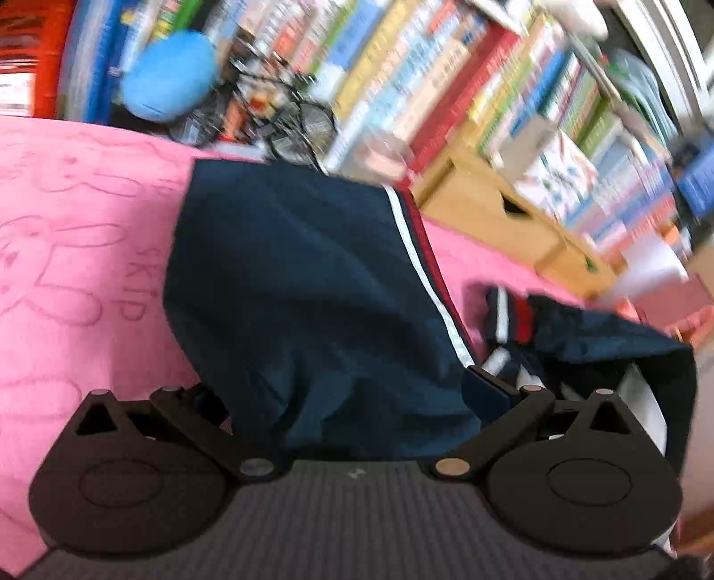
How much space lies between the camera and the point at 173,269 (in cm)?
13.7

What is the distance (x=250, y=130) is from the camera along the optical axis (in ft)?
0.872

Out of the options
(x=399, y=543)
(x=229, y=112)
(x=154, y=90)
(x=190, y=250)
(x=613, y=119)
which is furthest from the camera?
(x=613, y=119)

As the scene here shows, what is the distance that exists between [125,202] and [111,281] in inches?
2.27

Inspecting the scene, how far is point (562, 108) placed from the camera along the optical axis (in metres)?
0.328

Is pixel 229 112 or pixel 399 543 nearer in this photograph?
pixel 399 543

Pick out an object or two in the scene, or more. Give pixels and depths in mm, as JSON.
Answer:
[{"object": "pink cover", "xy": [80, 267], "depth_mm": 119}]

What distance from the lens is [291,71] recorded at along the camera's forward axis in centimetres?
24.7

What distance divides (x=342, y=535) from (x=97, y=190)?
0.207m

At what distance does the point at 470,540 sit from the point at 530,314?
0.249 metres

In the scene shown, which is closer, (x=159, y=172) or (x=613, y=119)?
(x=159, y=172)

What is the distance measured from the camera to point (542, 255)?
1.368ft

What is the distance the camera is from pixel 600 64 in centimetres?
30.2

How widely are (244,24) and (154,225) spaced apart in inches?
7.25

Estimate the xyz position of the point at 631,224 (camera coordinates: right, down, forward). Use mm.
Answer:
(508, -119, 453)

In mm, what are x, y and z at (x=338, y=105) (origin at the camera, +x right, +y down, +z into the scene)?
(-17, -177, 288)

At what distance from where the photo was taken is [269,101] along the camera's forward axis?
0.844ft

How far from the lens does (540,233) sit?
38.7 centimetres
